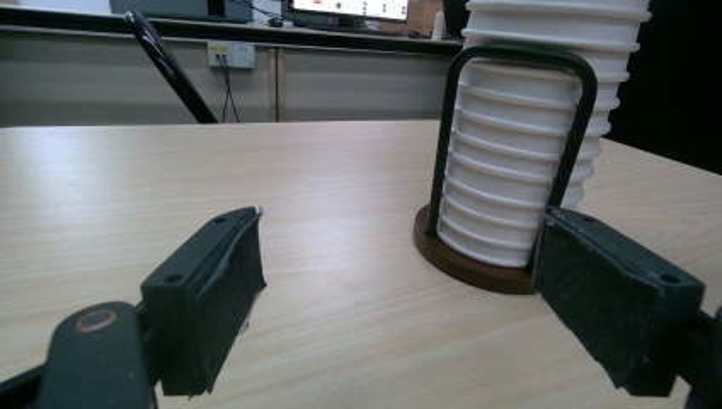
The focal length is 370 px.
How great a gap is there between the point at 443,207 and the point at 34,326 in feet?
0.70

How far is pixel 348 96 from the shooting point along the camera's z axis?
167.8 centimetres

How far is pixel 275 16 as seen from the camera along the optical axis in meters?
1.73

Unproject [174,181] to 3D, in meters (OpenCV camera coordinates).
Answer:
(-0.159, -0.020, 0.314)

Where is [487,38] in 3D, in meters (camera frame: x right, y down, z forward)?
(0.063, -0.083, 0.182)

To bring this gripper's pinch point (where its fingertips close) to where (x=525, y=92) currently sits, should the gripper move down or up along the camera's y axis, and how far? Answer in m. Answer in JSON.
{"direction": "up", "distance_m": 0.061}

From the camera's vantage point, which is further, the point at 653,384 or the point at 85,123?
the point at 85,123

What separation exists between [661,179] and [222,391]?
49.5 centimetres

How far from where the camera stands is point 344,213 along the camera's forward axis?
286 mm

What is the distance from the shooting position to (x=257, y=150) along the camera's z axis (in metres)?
0.40

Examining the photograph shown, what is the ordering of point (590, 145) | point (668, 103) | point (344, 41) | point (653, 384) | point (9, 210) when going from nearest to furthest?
1. point (653, 384)
2. point (590, 145)
3. point (9, 210)
4. point (668, 103)
5. point (344, 41)

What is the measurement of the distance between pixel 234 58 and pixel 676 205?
144.3 cm

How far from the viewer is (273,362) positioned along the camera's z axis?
6.24 inches

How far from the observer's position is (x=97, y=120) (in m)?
1.36

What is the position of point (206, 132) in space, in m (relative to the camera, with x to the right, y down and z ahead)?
(-0.186, -0.088, 0.445)

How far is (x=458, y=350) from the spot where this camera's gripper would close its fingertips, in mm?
92

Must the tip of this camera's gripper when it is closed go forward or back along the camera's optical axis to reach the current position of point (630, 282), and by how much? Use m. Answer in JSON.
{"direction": "back", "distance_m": 0.047}

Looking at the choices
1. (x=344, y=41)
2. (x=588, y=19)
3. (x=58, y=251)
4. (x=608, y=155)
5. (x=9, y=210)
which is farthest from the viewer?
(x=344, y=41)

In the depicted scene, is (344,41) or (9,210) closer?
(9,210)

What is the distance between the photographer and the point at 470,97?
0.646 feet

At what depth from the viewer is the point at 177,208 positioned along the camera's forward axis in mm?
272

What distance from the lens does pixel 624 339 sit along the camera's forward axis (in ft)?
0.23

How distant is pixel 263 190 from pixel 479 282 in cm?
18.9

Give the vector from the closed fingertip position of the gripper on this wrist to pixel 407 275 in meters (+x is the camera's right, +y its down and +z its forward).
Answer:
(0.018, 0.034, 0.108)

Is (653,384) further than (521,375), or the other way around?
(521,375)

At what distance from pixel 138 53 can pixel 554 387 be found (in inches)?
62.44

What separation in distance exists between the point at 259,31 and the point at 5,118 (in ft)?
3.03
